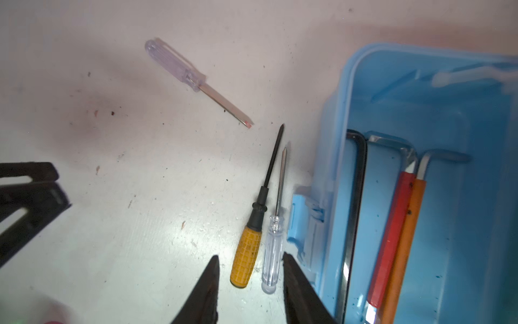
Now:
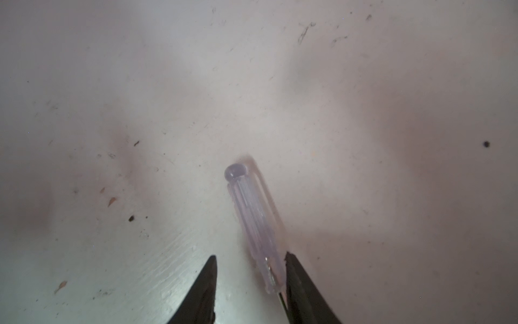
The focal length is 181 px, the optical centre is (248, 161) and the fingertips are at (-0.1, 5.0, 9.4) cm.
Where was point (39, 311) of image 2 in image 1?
[95, 188]
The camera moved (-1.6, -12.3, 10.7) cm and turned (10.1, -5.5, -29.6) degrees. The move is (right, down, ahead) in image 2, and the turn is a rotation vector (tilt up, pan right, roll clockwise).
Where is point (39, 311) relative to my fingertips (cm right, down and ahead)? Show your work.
Match in image 1: (95, 188)
Lens distortion: small
Corrected for the turn = (95, 188) rotated by (-10.1, 5.5, 29.6) degrees = (120, 146)
Parallax in y = 146 - 311 = -165 px
Pixels from centre = 146 - 161 = -15 px
Depth = (focal length * move down - pixels from centre * move ahead) / parallax = (181 * (-12.3) - (-15) * 10.7) / (-165) = (-2226.3 - (-160.5)) / (-165) = -2065.8 / (-165) = 12.5 cm
Right of the camera ≈ -14.5 cm
Down from the camera ≈ 9.8 cm
Offset = (right, down, depth) - fingertips = (-14.5, 9.8, 12.5) - (-0.1, 5.0, 9.4) = (-14.4, 4.8, 3.1) cm
Between the fingers? no
